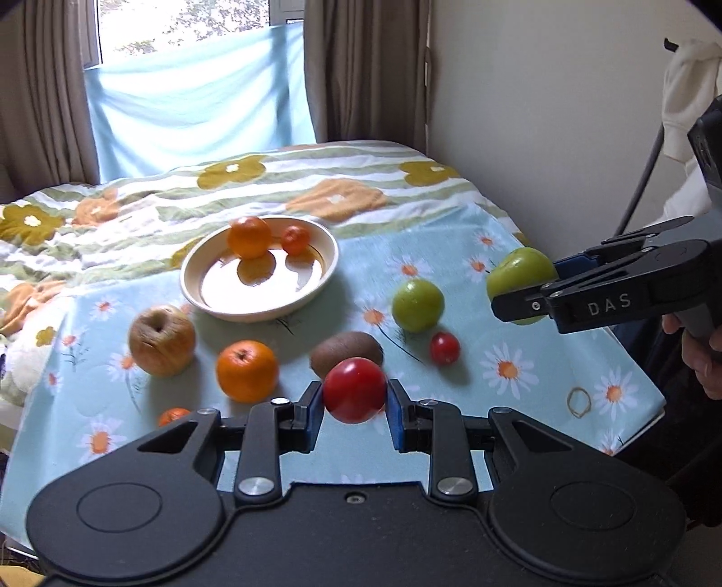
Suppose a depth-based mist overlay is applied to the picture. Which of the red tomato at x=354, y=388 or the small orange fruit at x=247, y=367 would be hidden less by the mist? The red tomato
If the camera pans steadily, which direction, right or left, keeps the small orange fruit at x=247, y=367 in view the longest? Left
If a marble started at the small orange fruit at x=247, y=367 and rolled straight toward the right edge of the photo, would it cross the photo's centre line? Yes
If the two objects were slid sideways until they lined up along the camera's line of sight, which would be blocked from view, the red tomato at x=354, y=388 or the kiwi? The kiwi
